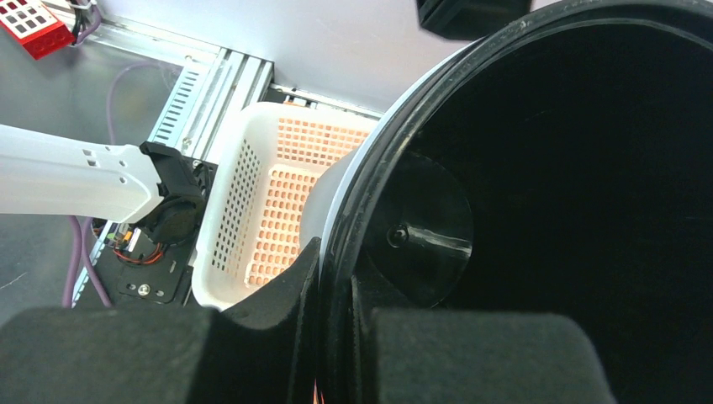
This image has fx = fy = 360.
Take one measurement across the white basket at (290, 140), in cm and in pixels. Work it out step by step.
Physical span ≈ 25.6 cm
Edges: (195, 296), (307, 109)
Span in the image = sqrt((307 - 195)^2 + (296 - 109)^2) = 218 px
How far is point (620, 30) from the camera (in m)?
0.131
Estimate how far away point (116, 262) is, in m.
0.460
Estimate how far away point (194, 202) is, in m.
0.396
